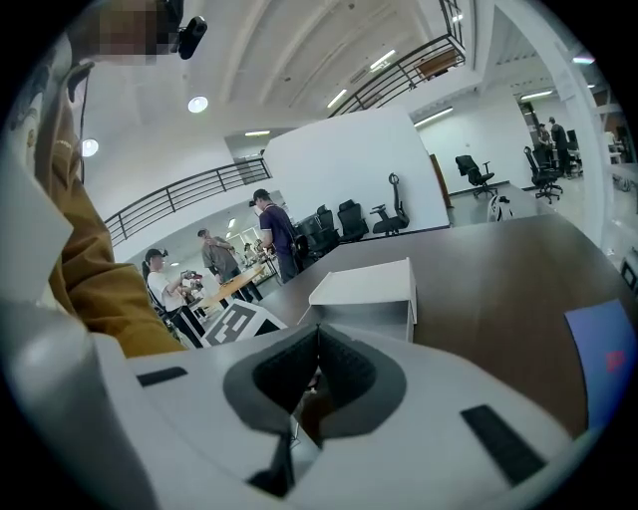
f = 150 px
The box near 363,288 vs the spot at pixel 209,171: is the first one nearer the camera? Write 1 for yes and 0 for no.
1
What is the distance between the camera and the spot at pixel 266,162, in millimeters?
3797 mm
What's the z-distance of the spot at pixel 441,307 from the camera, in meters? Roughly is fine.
0.25 m
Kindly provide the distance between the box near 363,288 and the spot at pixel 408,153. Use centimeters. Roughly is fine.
262 cm
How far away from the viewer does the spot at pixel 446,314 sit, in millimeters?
229 mm
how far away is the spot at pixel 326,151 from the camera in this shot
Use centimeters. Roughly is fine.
268 cm
